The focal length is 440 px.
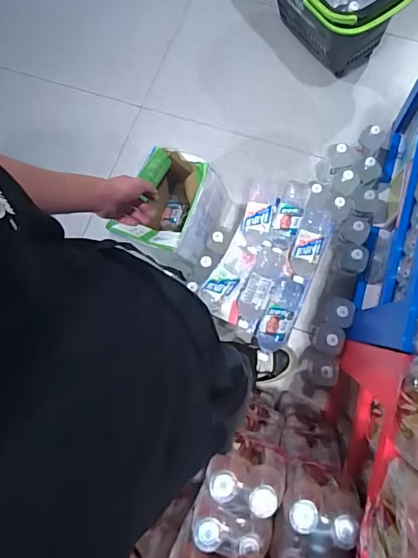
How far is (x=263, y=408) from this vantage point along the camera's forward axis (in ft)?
4.157

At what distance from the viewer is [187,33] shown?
5.444ft

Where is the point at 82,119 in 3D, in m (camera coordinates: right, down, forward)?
(-0.488, -0.641, 1.699)

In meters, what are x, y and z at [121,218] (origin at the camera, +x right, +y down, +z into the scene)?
(-0.155, -0.124, 0.838)

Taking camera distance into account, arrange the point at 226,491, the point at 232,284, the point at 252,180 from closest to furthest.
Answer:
1. the point at 226,491
2. the point at 232,284
3. the point at 252,180

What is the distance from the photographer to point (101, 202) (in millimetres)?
713

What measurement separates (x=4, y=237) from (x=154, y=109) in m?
1.505

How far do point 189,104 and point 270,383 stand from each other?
41.58 inches

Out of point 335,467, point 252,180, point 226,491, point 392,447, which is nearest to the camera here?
point 392,447

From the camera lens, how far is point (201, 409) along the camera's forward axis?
49.8cm

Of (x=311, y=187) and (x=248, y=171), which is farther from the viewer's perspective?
(x=248, y=171)

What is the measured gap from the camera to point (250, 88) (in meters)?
1.579

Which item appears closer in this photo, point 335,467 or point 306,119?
point 335,467

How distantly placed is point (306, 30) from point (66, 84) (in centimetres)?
96.1

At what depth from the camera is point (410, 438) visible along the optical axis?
0.574 m

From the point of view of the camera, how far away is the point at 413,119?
1258mm

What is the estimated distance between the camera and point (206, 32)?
1644mm

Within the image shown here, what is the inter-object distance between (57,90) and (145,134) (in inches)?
15.83

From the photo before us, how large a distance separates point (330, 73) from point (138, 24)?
85.1 cm

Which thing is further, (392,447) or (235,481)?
(235,481)

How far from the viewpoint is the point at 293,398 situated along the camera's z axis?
1432mm

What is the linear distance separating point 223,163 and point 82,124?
59.8cm

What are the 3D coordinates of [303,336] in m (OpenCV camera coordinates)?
(0.311, 0.160, 1.448)
